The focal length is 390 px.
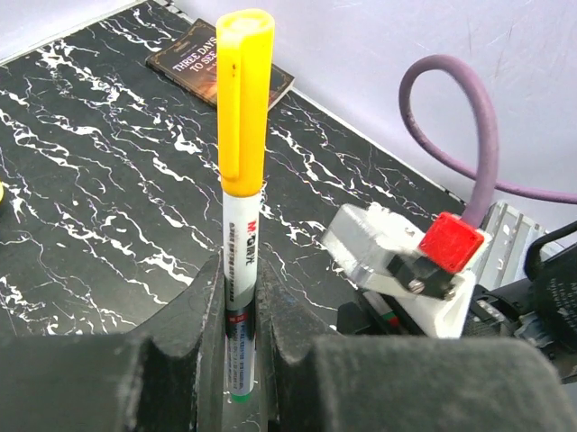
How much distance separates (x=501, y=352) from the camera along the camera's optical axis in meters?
0.04

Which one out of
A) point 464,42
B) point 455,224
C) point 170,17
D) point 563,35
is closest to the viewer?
point 455,224

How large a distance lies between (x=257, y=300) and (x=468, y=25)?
0.57 metres

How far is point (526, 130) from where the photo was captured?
0.59 m

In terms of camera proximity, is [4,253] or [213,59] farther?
[213,59]

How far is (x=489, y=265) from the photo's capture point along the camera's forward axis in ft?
2.00

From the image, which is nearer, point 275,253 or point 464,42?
point 275,253

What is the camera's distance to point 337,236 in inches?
7.52

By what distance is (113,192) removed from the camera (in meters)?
0.48

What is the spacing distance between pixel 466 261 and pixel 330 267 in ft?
1.19

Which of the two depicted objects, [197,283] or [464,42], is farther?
[464,42]

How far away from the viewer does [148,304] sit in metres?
0.42

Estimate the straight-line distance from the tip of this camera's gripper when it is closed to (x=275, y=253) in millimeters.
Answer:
357

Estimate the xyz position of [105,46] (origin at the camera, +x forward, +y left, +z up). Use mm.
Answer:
(612, 300, 280)

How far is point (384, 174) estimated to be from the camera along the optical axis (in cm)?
64.7

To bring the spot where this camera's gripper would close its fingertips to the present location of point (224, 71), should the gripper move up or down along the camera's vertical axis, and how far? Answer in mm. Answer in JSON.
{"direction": "up", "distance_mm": 50}

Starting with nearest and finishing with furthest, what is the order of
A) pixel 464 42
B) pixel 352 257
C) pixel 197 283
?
pixel 197 283 → pixel 352 257 → pixel 464 42

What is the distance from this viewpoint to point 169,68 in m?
0.62

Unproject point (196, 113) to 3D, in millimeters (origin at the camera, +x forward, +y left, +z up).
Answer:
(593, 142, 158)

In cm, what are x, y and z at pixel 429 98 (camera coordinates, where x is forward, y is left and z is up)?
(62.7, -21.6, 18.1)

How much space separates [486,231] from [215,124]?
45.8cm

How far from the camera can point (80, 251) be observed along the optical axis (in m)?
0.42

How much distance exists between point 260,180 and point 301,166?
0.51m

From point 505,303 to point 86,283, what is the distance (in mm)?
386

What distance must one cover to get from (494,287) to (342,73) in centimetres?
40.9

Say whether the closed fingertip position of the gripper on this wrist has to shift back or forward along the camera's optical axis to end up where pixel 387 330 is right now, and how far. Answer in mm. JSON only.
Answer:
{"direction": "forward", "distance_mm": 58}

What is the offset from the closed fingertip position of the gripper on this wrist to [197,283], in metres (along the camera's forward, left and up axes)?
(-0.037, 0.008, 0.001)
